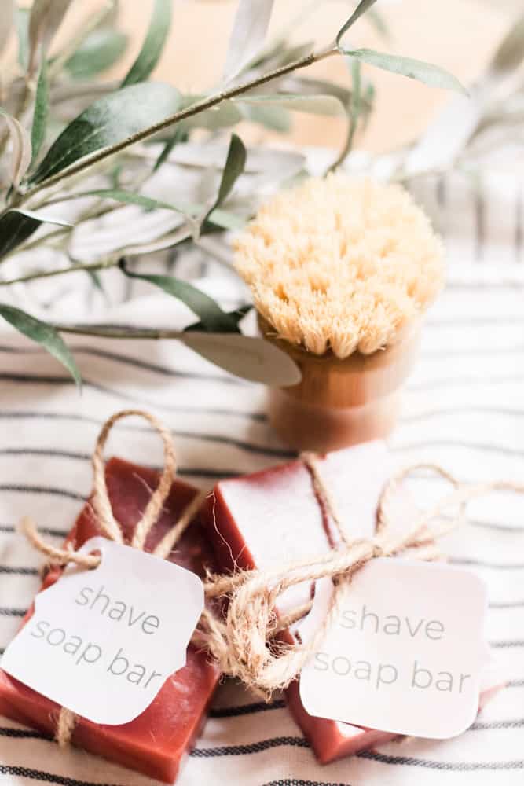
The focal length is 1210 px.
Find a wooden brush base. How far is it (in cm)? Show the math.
Location: (340, 394)
Edges: (269, 420), (414, 361)
Size in pixels = √((414 − 269)² + (420 − 361)²) = 157 px
Actual size ≈ 4.6 cm
Depth = focal length × actual size ÷ size in pixels = 1210 × 4.6 ÷ 157 = 35.5 cm
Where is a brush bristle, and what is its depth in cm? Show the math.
Location: (340, 264)
Edges: (235, 261), (442, 266)
Size in pixels = √((442 − 235)² + (266 − 261)²) = 207 px
Actual size ≈ 5.8 cm
Depth = focal length × actual size ÷ size in pixels = 1210 × 5.8 ÷ 207 = 33.9 cm
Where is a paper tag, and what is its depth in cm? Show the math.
Location: (399, 650)
Edges: (302, 699), (485, 604)
Size in pixels = √((485 − 302)² + (699 − 604)²) = 206 px
Actual size ≈ 5.4 cm
Depth = focal length × actual size ÷ size in pixels = 1210 × 5.4 ÷ 206 = 31.7 cm
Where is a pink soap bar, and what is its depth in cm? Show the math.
Location: (298, 534)
Edges: (294, 463), (324, 762)
Size in pixels = √((324 − 294)² + (762 − 463)²) = 301 px
Actual size ≈ 8.3 cm
Depth = focal length × actual size ÷ size in pixels = 1210 × 8.3 ÷ 301 = 33.4 cm
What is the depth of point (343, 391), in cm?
34.5
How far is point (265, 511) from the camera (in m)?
0.333
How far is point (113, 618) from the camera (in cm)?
32.0
